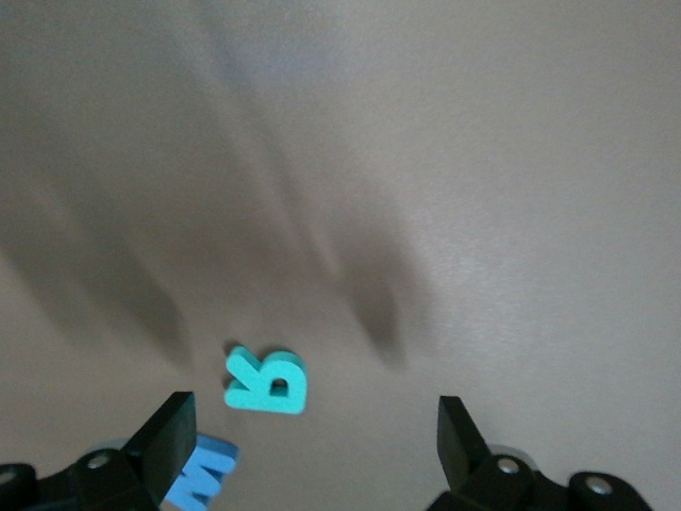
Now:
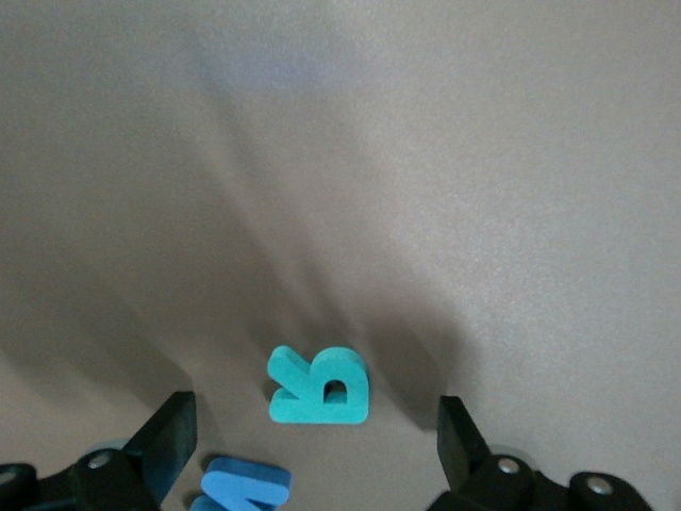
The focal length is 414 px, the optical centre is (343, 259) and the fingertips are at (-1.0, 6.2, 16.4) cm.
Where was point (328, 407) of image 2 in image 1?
[272, 399]
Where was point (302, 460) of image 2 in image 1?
[248, 438]
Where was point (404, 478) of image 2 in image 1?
[330, 458]
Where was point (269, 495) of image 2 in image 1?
[220, 464]
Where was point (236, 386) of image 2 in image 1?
[200, 375]
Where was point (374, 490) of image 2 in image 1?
[304, 465]
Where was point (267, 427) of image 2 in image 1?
[222, 410]
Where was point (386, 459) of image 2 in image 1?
[316, 442]
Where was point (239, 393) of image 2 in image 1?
[202, 381]
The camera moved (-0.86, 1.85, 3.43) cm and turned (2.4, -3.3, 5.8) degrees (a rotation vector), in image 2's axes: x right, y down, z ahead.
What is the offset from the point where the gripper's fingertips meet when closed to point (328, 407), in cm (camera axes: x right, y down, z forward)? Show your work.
Same point in image 1: (272, 399)
Lens distortion: small
Without the rotation = (272, 399) rotated by (-2.4, 3.3, -5.8) degrees = (311, 423)
Disparity in x = 311 − 328 = -17 px
Pixels from centre = 311 − 343 = -32 px
Depth = (focal length × move right − pixels from centre × move ahead) ÷ disparity = (414 × (-0.86) − (-32) × 3.43) ÷ (-17) = (-356.04 − (-109.76)) ÷ (-17) = -246.28 ÷ (-17) = 14.5 cm
Right of the camera = (x − centre x) × depth ÷ focal length = (328 − 343) × 14.5 ÷ 414 = -0.5 cm
Down from the camera = (y − centre y) × depth ÷ focal length = (407 − 259) × 14.5 ÷ 414 = 5.2 cm
From the fingertips = (right, down, depth) − fingertips = (-0.5, 5.2, 14.5) − (-1.0, 6.2, 16.4) = (0.5, -1.0, -1.9) cm
Between the fingers? maybe
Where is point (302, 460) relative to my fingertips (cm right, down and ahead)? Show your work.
Same point in image 1: (248, 438)
Lens distortion: small, but there's too little parallax to triangulate reliably
Estimated depth ≈ 15.4 cm
Right of the camera = (x − centre x) × depth ÷ focal length = (302 − 343) × 15.4 ÷ 414 = -1.5 cm
Down from the camera = (y − centre y) × depth ÷ focal length = (460 − 259) × 15.4 ÷ 414 = 7.5 cm
From the fingertips = (right, down, depth) − fingertips = (-1.5, 7.5, 15.4) − (-1.0, 6.2, 16.4) = (-0.5, 1.3, -1.0) cm
Between the fingers? maybe
